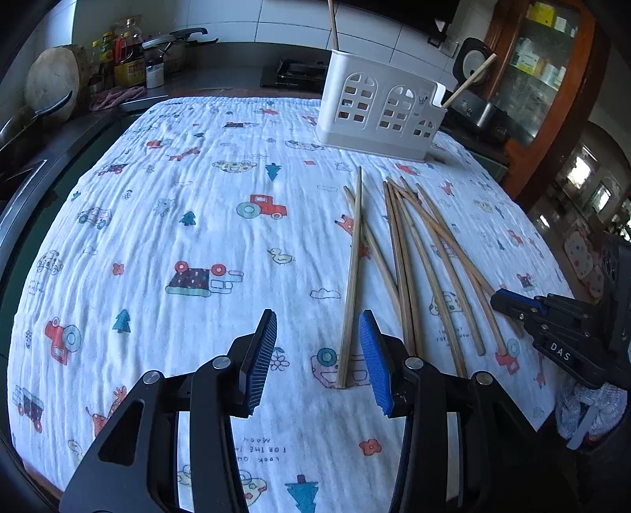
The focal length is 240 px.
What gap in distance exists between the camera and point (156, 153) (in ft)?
0.819

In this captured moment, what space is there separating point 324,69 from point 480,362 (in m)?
0.935

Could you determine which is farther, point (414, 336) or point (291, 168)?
point (291, 168)

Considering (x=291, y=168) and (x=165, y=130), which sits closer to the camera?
(x=291, y=168)

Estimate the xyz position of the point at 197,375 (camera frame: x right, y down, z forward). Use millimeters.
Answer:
(-40, 40, 66)

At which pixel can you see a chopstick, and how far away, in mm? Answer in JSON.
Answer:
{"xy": [351, 284], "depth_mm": 180}

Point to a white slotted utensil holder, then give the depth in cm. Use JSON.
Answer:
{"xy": [379, 111], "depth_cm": 28.7}

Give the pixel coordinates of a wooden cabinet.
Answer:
[552, 79]

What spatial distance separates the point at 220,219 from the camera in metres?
0.199

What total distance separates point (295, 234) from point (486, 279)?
21.0 cm

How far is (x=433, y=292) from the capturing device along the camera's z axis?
0.193 metres

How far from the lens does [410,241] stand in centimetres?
22.9

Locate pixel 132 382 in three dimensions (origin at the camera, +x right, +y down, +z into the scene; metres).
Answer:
(-0.115, 0.079, 0.101)

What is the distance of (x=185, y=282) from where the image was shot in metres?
0.155

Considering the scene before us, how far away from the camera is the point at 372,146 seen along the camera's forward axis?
33.4 cm

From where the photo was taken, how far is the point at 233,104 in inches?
15.52

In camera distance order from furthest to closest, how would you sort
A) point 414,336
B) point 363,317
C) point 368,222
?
point 368,222
point 414,336
point 363,317

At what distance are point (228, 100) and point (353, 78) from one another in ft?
0.981

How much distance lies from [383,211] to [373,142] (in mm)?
143

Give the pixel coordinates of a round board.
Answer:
(55, 79)

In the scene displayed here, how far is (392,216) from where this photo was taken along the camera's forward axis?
23.7 cm
